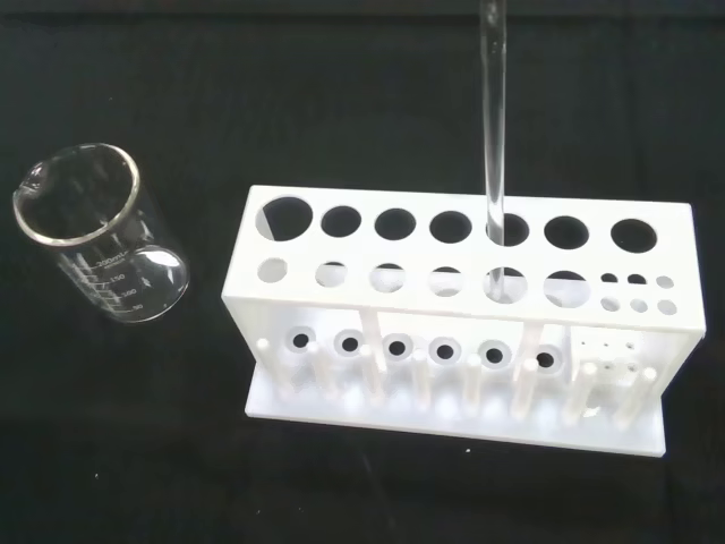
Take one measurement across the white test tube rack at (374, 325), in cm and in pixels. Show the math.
True span ~ 13.2 cm
Edges: (458, 436), (468, 195)
Span in pixels = sqrt((468 - 458)**2 + (436 - 195)**2) = 241 px
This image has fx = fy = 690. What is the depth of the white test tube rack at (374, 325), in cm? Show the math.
Depth = focal length * true span / span in pixels = 690 * 13.2 / 241 = 37.8 cm
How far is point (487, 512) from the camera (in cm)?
36.3
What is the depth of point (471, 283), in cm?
33.1
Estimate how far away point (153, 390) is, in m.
0.418
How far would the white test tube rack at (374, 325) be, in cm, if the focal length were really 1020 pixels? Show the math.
Depth = focal length * true span / span in pixels = 1020 * 13.2 / 241 = 55.9 cm
